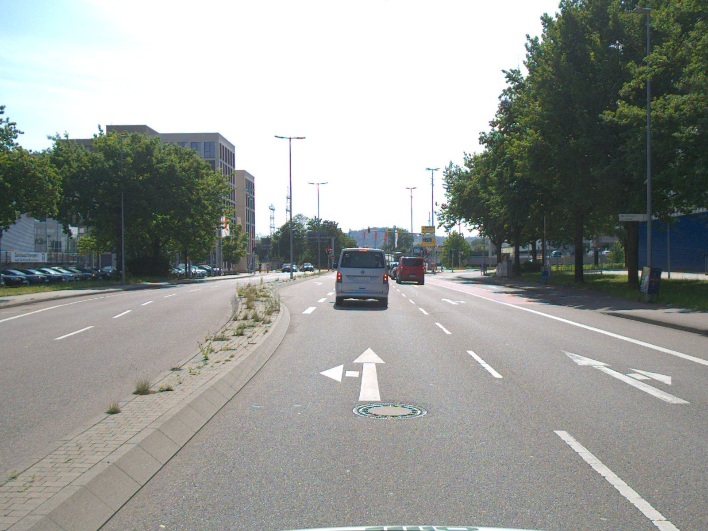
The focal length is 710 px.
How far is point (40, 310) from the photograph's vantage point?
27228 mm

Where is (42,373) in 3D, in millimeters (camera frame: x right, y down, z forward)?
(-4512, 1493, 10579)

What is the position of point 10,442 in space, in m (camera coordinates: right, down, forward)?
(-2.95, 1.45, 6.28)

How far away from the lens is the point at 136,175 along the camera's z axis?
52814 millimetres

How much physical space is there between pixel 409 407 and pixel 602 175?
91.7 feet

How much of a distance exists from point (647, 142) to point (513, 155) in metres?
12.0

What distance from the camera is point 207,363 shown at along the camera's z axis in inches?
373

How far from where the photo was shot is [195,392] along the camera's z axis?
7.53 metres

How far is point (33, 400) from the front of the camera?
839cm

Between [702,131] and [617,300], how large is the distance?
668 cm

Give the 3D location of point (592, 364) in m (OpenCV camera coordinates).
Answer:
(3.61, 1.43, 10.69)

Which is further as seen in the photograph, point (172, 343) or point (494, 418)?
point (172, 343)

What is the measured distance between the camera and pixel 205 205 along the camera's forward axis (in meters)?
56.7

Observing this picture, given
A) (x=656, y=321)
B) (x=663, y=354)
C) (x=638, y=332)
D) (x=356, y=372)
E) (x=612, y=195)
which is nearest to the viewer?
(x=356, y=372)

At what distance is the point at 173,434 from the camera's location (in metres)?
5.95

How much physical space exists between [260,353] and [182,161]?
49.5 metres

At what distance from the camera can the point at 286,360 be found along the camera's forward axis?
11053mm

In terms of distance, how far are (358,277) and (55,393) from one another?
15863 millimetres

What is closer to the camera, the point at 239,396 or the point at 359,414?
the point at 359,414

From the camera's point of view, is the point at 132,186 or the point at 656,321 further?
the point at 132,186

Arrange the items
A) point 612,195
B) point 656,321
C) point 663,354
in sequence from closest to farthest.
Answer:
point 663,354
point 656,321
point 612,195

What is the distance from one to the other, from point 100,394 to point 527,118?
33200 millimetres

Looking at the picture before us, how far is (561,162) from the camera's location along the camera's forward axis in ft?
117
